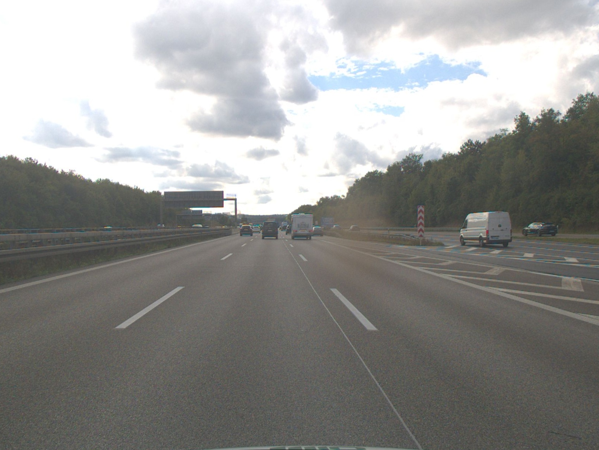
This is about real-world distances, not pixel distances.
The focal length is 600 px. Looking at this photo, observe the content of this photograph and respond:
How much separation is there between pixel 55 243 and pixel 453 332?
711 inches

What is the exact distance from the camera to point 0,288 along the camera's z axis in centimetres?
1417

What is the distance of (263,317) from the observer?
394 inches

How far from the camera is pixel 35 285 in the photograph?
1470 cm

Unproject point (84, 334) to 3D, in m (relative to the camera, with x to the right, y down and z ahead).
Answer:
(-3.03, 1.46, 8.45)

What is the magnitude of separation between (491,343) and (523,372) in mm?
1647

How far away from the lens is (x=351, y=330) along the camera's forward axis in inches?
350

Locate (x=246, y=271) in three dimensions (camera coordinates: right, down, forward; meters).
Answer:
(-1.73, 1.44, 19.46)

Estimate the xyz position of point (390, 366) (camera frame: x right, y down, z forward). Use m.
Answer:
(0.99, 1.48, 6.65)

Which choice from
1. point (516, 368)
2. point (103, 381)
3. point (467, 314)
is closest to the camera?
point (103, 381)

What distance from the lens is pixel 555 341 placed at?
8177mm

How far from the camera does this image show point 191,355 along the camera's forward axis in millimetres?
7122

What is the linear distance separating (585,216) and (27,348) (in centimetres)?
7364

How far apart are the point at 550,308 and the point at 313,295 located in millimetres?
4739

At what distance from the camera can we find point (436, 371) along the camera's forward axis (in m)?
6.48

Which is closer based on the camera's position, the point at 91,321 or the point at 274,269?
the point at 91,321

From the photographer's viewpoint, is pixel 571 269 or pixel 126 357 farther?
pixel 571 269

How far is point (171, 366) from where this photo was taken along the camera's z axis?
6569 millimetres

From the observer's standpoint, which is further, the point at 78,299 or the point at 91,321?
the point at 78,299

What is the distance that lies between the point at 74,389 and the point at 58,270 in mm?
15136

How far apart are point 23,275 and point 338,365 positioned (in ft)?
43.4

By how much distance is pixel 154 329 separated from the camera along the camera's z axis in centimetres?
892

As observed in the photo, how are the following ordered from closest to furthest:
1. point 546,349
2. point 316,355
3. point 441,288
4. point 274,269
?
point 316,355 → point 546,349 → point 441,288 → point 274,269
